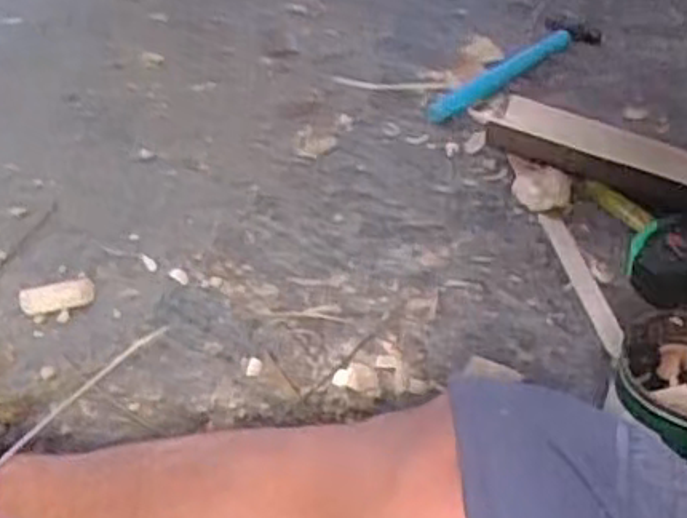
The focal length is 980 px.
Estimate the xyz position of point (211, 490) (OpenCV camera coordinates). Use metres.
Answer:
(-0.075, 0.131, 0.561)

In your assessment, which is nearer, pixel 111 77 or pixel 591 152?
pixel 591 152

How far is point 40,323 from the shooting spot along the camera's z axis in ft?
2.73

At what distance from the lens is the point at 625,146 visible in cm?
96.1

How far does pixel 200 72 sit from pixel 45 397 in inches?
17.49

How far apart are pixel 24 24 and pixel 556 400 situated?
2.855 feet

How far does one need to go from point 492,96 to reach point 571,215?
18.1 centimetres

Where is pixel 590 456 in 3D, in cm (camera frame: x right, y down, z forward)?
(11.8, 9.4, 46.6)

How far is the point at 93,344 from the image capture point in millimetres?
819

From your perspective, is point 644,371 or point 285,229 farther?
point 285,229

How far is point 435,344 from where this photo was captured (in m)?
0.82

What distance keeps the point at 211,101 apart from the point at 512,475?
0.68 m

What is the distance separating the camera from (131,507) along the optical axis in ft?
1.89

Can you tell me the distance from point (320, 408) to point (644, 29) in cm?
66.4

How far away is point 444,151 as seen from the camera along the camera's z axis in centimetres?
99.8

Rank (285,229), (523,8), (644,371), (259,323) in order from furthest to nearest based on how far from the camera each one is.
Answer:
(523,8) > (285,229) > (259,323) > (644,371)

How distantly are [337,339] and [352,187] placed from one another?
19.9cm

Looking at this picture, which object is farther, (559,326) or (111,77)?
(111,77)

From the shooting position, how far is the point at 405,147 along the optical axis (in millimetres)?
1010

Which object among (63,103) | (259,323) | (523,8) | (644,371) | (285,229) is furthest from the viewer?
(523,8)

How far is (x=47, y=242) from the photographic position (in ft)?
2.93

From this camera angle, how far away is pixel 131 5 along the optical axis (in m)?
1.18

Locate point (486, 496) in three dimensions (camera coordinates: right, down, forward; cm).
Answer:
(6.7, 11.2, 46.1)
